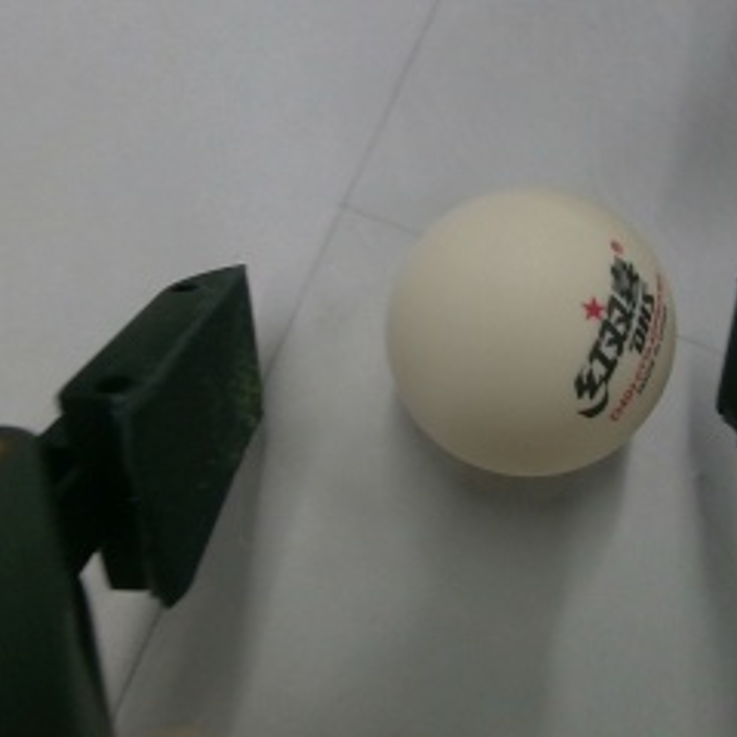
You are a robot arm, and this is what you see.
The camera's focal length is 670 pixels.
What's the actual width across the ping-pong ball?
[A] 4 cm
[B] 6 cm
[C] 11 cm
A
